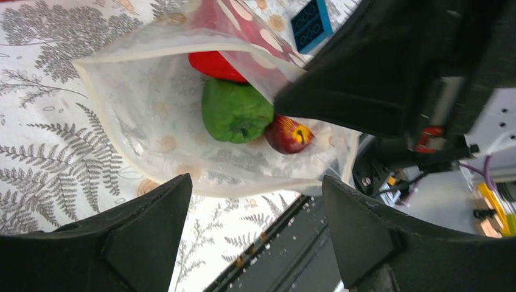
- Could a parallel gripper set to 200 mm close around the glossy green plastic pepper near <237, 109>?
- yes
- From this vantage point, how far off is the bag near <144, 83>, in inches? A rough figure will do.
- Looks like 12 in.
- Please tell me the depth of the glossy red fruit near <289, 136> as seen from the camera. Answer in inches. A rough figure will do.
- The glossy red fruit near <289, 136> sits about 12 in away.
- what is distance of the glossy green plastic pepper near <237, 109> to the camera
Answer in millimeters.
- 270 mm or so.
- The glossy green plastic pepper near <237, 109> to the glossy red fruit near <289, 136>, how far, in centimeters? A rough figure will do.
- Around 7 cm, point to point.
